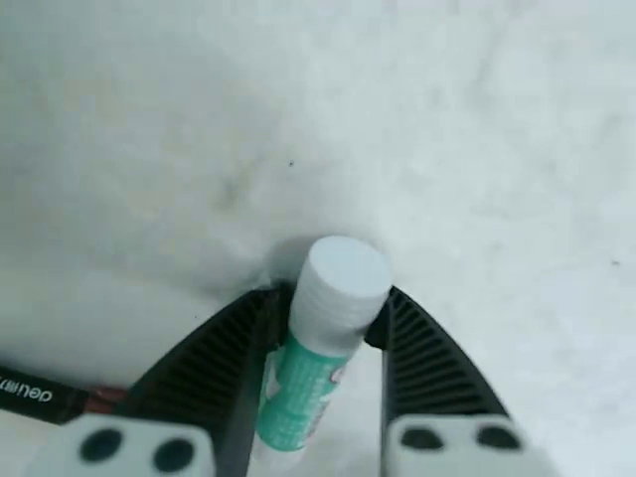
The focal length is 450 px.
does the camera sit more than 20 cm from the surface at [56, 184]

nope

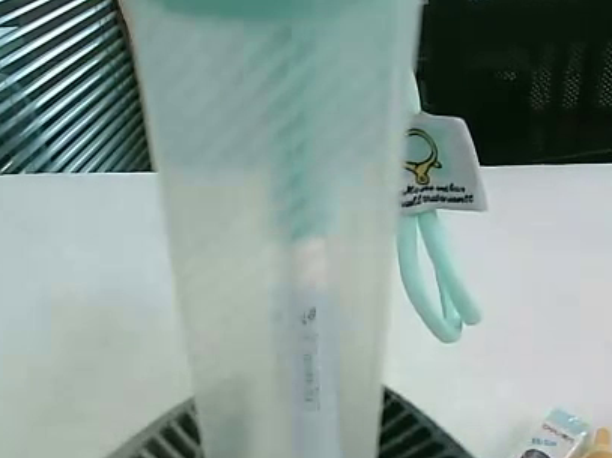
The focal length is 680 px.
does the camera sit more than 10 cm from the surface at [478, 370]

yep

